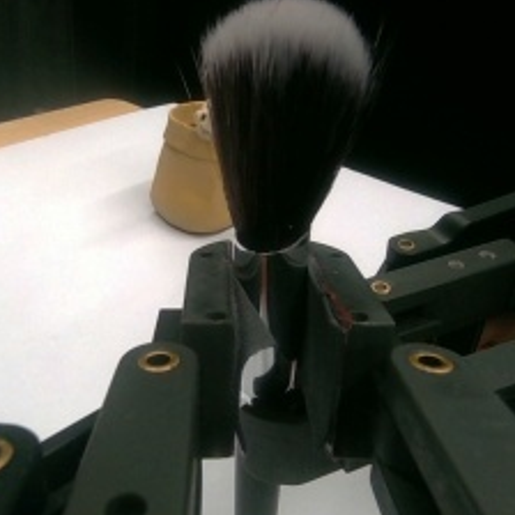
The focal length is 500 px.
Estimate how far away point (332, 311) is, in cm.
8.0
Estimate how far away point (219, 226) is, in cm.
37.3
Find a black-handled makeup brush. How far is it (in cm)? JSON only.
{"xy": [286, 58], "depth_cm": 7.2}
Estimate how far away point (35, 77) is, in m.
2.04
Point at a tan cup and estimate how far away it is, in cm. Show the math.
Location: (187, 185)
Endpoints: (170, 113), (195, 232)
Apparent size = √((195 - 170)² + (232 - 113)²) = 122 px
Physical size ≈ 8.6 cm
Distance from the camera = focal length · physical size / apparent size = 500 · 8.6 / 122 = 35.2 cm
